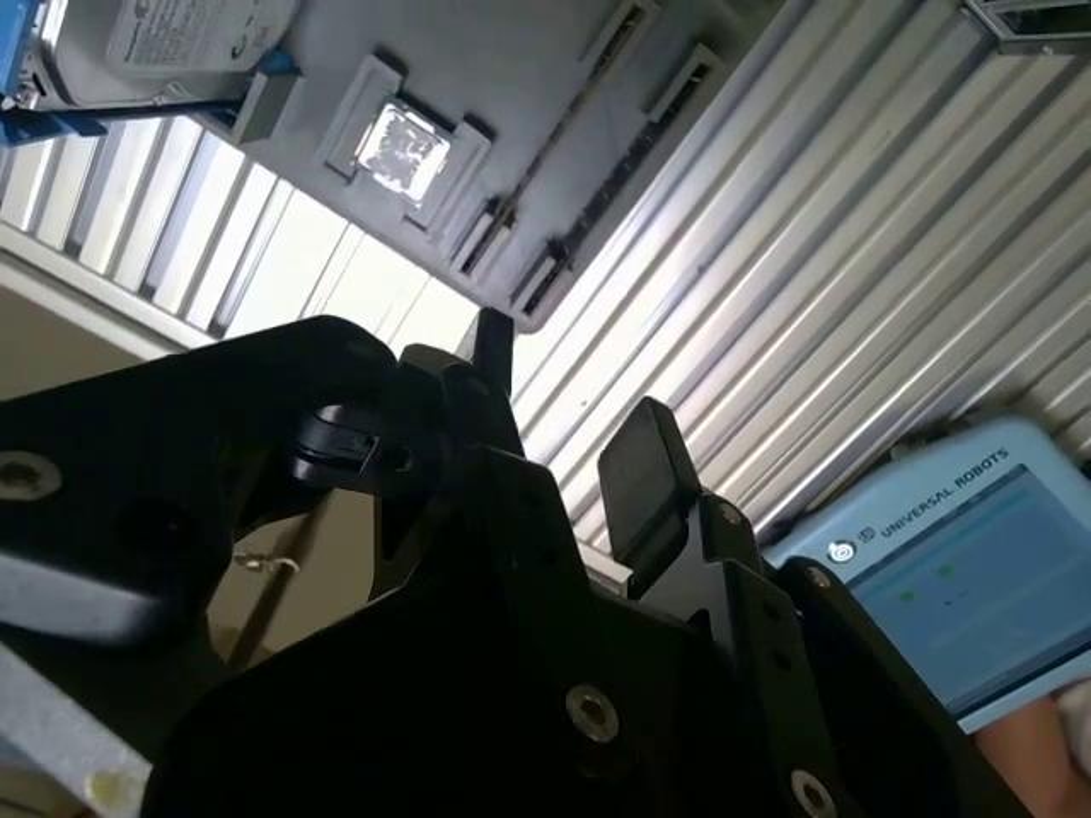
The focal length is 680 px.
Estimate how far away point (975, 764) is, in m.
0.08
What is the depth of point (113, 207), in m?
0.34
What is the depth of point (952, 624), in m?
0.43
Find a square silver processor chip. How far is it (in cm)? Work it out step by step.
Location: (403, 149)
Edges: (368, 129), (439, 173)
Size in the image = sqrt((439 - 368)^2 + (173 - 129)^2) = 84 px
Real size ≈ 3.7 cm
Distance = focal length * real size / size in the image = 680 * 3.7 / 84 = 30.0 cm
